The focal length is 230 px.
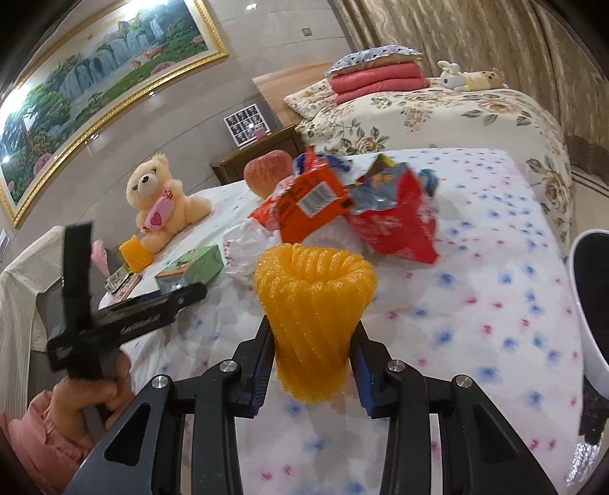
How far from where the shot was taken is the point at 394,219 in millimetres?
147

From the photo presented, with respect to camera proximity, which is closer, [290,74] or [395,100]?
[395,100]

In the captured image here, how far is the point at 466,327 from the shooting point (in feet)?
0.40

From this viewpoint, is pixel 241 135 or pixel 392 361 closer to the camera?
pixel 392 361

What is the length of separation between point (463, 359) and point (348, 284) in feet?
0.32

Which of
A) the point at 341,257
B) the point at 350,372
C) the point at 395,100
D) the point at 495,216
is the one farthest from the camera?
the point at 395,100

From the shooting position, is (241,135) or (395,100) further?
(241,135)

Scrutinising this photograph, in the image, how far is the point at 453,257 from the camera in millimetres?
166

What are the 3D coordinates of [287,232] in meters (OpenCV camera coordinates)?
(-0.017, -0.023, 0.184)

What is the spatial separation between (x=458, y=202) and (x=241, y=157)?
126.1 centimetres

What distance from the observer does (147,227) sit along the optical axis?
0.43 meters

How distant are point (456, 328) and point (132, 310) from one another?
22.9 cm

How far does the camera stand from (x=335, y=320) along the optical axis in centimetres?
8.3

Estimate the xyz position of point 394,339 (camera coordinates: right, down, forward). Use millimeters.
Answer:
(55, 51, 140)

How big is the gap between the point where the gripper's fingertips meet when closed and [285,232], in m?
0.08

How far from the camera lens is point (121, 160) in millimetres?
1070

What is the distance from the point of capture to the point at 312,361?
0.09 metres

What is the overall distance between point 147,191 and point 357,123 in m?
0.98

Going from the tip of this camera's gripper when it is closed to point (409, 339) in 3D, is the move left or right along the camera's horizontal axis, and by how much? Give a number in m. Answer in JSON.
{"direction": "right", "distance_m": 0.064}

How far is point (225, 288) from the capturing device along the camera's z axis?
25.4 cm

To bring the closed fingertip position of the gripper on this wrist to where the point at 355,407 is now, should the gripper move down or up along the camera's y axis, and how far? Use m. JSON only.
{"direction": "down", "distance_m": 0.049}

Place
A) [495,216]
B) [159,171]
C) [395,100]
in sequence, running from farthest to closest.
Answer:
[395,100], [159,171], [495,216]

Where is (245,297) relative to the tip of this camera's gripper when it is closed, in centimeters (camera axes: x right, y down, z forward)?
(-6.6, 0.0, 10.0)

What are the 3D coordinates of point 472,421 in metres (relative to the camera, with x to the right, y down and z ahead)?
(0.048, 0.047, 0.044)

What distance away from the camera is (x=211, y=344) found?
0.20 meters

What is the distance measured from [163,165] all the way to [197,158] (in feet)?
3.69

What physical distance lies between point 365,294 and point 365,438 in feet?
0.28
